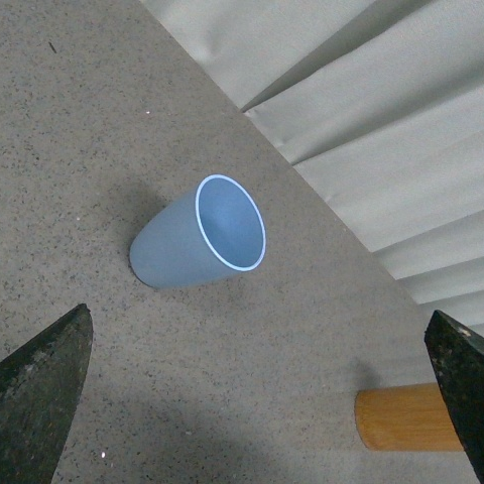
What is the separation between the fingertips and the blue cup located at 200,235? 185 mm.
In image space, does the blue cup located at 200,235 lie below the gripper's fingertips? No.
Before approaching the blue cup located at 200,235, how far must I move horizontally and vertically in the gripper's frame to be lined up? 23 mm to the left, then 67 mm down.
